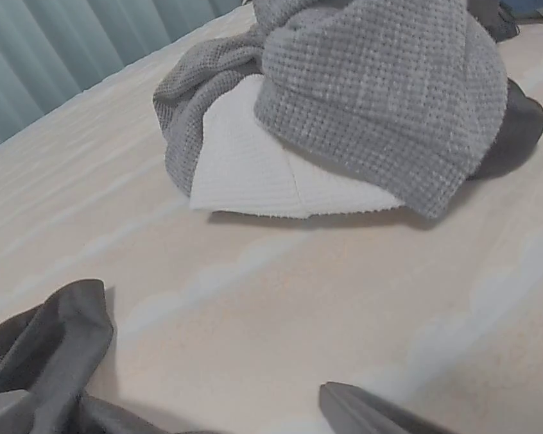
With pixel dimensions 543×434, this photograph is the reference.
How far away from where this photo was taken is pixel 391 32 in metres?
0.111

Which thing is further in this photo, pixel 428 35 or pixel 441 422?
pixel 428 35

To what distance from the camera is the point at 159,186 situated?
0.228 meters

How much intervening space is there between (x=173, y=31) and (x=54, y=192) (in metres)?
1.136

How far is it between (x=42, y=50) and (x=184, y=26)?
0.561 meters

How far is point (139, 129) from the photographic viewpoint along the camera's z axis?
34.6 cm

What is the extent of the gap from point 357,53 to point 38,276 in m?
0.221

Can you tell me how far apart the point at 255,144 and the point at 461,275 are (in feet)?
0.324

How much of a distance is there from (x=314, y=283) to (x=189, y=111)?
0.133m

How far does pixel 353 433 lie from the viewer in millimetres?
81

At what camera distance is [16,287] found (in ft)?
0.591

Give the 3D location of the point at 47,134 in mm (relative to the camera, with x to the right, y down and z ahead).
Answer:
(-451, -179, 569)

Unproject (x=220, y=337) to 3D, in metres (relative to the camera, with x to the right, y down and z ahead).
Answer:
(-0.018, 0.047, 0.124)

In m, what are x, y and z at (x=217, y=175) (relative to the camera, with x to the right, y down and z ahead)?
(-0.025, -0.020, 0.160)

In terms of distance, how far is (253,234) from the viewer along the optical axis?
0.539 feet

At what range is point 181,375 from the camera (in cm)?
11.4

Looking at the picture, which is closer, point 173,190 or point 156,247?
point 156,247

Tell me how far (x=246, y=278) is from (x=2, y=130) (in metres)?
1.387

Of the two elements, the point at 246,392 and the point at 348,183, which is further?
the point at 348,183

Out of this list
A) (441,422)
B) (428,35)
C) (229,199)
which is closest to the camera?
(441,422)

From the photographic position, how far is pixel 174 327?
13.2 centimetres

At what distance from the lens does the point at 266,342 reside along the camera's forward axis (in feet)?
0.388

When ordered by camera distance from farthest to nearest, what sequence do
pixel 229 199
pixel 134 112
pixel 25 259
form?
pixel 134 112 > pixel 25 259 > pixel 229 199
